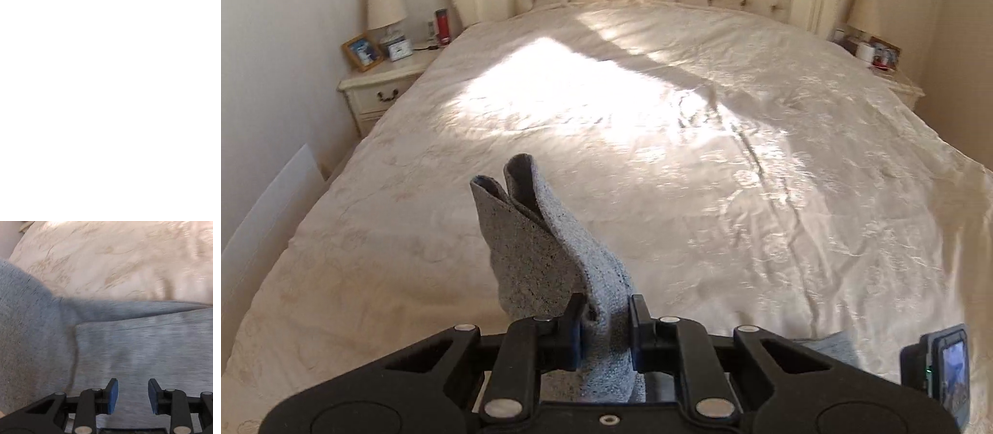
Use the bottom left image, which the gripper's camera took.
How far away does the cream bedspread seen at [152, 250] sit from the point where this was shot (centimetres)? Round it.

27 centimeters

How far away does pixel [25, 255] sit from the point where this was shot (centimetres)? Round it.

55 centimeters

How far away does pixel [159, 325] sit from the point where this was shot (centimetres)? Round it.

19 centimeters

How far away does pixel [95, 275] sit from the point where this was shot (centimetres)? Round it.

30 centimeters

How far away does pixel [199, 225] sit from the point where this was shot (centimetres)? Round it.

26 centimeters

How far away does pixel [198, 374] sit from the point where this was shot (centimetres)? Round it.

15 centimeters

